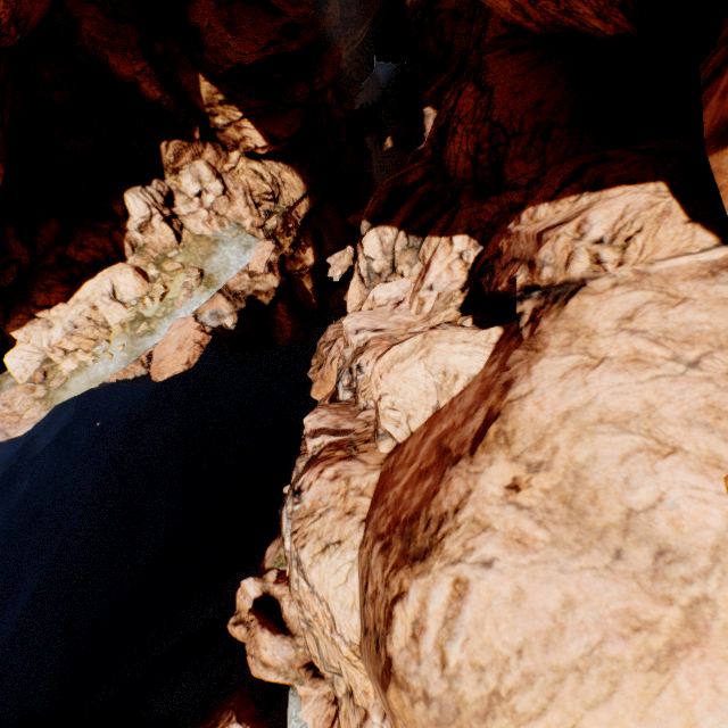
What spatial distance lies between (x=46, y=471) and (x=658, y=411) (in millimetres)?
26525

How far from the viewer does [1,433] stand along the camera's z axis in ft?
74.2

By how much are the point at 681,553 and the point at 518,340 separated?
330 centimetres

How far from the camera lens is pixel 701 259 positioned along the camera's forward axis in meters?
4.91

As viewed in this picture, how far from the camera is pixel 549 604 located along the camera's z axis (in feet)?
11.8

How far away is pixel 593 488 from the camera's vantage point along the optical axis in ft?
13.0

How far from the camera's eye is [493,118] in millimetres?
11672

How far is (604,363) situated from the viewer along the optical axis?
456 centimetres

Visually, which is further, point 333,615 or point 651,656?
point 333,615

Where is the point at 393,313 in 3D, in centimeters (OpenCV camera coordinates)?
(105, -183, 1313)

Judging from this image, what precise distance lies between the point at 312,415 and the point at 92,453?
16.5 metres

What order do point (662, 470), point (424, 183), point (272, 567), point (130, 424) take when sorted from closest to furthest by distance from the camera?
point (662, 470)
point (272, 567)
point (424, 183)
point (130, 424)

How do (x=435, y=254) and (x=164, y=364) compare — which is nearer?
(x=435, y=254)

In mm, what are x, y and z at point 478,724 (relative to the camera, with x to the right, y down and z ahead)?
(1072, 3377, 3414)

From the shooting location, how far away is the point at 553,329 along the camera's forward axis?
5.31 metres

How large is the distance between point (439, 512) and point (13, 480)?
26.1 metres

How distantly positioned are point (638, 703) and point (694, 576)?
123 cm

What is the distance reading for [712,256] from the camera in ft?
16.0

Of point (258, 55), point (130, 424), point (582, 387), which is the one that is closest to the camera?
point (582, 387)

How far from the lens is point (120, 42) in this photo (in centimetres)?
2317

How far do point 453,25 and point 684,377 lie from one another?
162ft

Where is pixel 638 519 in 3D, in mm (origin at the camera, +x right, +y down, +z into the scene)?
(2812, 1590, 3727)

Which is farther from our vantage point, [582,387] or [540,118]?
[540,118]
